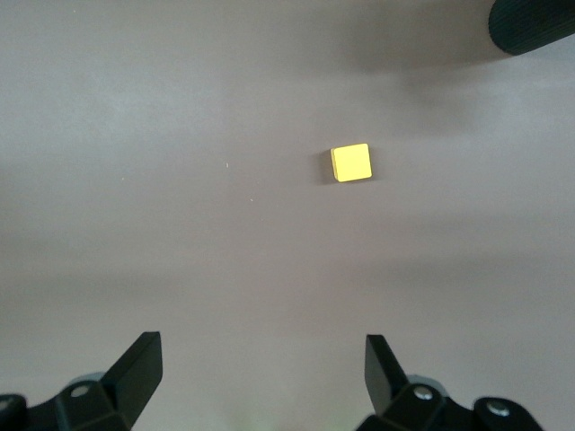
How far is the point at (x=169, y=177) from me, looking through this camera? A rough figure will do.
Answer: 57 cm
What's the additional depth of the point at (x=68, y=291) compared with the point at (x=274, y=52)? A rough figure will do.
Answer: 8 cm
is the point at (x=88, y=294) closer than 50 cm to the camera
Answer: No
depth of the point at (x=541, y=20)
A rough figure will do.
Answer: 40 cm
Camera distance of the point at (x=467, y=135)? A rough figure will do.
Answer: 55 cm
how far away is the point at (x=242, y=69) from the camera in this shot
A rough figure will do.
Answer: 53 cm
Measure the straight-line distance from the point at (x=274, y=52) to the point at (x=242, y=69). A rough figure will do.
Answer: 6 cm
